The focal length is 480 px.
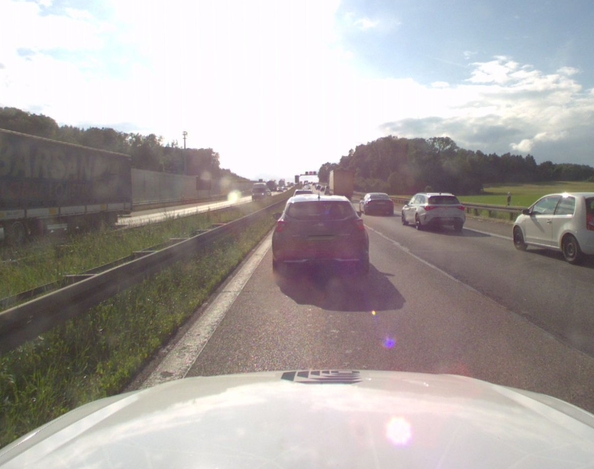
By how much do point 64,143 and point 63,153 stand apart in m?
0.44

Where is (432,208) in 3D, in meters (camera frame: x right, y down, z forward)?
(5.02, -0.96, 17.58)

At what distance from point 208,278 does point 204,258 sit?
0.99 meters

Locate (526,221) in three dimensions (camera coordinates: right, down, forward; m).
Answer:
(5.67, -0.34, 11.64)

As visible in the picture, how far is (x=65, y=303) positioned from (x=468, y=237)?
13305mm

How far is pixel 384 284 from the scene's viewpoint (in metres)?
7.87

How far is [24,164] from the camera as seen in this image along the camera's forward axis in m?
17.8

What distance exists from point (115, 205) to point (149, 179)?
171ft

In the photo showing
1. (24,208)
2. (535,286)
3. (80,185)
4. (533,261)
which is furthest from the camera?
(80,185)

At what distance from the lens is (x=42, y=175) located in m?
18.9

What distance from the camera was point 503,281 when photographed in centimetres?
777

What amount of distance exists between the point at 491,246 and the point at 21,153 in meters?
16.2

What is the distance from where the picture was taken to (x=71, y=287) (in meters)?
4.30

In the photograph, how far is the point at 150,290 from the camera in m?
5.99

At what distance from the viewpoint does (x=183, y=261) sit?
8.56 m

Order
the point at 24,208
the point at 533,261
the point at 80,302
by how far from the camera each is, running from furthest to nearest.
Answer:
the point at 24,208 → the point at 533,261 → the point at 80,302

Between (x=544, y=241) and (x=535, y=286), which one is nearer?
(x=535, y=286)

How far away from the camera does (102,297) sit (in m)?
5.05

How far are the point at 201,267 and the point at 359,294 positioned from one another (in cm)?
295

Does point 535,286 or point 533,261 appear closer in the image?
point 535,286

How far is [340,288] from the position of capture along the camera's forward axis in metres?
7.84

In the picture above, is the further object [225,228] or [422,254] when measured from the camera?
[225,228]

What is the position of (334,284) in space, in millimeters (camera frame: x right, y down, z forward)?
(615, 786, 7911)
